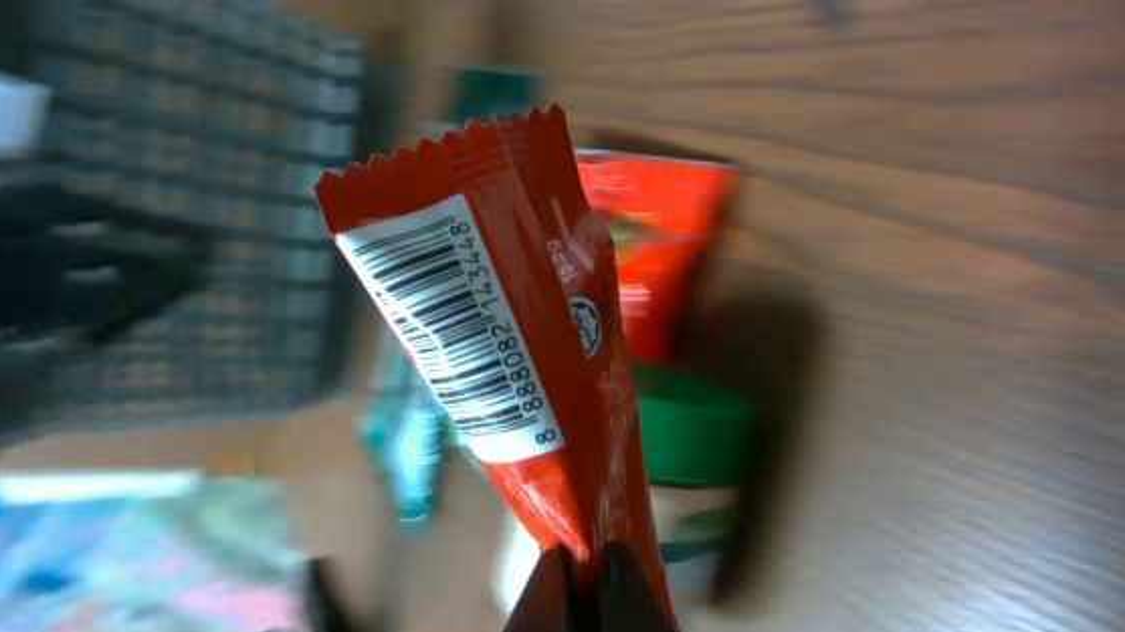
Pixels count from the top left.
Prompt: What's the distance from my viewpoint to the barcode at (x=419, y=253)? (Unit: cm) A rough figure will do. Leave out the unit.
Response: 8

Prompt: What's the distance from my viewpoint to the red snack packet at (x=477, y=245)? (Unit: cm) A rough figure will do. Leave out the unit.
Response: 8

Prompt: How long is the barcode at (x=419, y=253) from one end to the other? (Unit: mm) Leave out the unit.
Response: 33

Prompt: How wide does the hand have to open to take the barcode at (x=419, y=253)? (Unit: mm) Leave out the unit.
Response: 14

